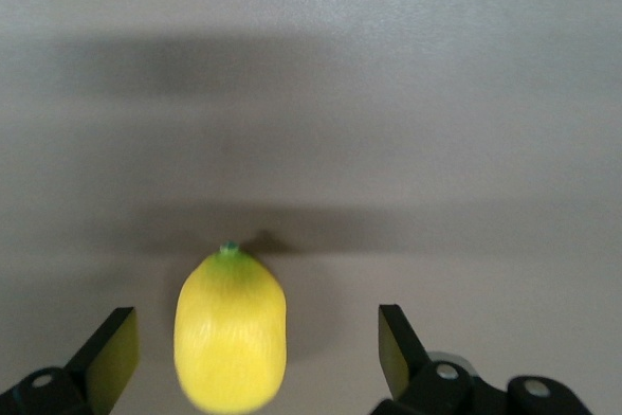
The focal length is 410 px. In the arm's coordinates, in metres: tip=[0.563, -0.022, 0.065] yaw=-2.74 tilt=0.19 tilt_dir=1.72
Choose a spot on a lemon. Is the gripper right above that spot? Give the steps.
Lemon: pixel (231, 314)
Going straight down, the gripper lands at: (271, 232)
Offset right in the image ≈ -0.017 m
Offset up in the image ≈ -0.022 m
Image right, in the arm's axes = (cos(yaw), sin(yaw)) = (cos(-2.74), sin(-2.74)) = (-0.920, -0.391)
Image up, in the arm's axes = (-sin(yaw), cos(yaw)) = (0.391, -0.920)
Move = offset right * image right + offset up * image up = -0.017 * (-0.920, -0.391) + (-0.022) * (0.391, -0.920) = (0.007, 0.027) m
New position = tip + move = (0.563, -0.022) + (0.007, 0.027) = (0.570, 0.005) m
Distance to move = sqrt(0.007^2 + 0.027^2) = 0.028 m
Lined up (within 0.02 m)? 0.028 >= 0.02, so no
